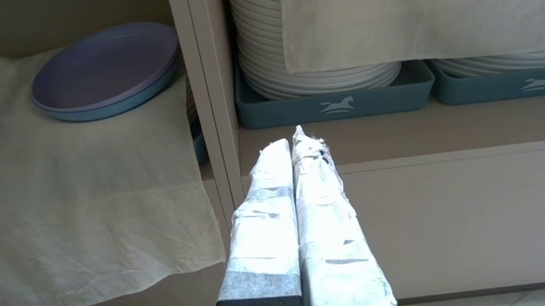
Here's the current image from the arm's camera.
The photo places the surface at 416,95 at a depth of 49 cm.
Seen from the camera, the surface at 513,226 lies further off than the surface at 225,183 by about 10 cm.
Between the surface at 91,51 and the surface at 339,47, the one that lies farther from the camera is the surface at 91,51.
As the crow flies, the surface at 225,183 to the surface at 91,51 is 28 cm.
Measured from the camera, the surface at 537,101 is 50 cm away.
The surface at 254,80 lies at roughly 49 cm from the camera.
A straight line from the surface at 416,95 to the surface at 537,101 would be 16 cm long.
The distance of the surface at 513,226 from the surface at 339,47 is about 36 cm.
